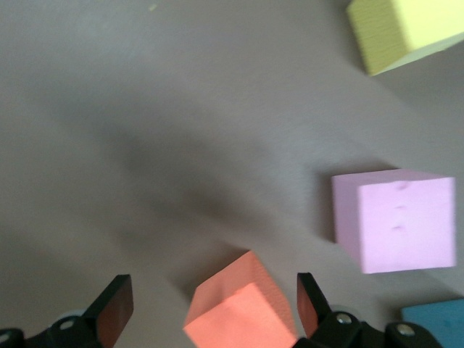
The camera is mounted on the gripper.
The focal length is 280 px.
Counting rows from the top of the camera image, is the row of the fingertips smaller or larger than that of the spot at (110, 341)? Smaller.
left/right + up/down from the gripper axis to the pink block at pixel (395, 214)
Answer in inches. 4.7 in right; 1.2 in up.
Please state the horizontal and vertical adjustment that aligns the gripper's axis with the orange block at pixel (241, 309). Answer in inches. 0.6 in right; 1.4 in down.
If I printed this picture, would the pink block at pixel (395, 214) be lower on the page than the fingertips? No.
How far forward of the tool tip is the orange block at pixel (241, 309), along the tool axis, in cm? About 2.4 cm.
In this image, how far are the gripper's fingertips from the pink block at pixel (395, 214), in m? About 0.127 m.
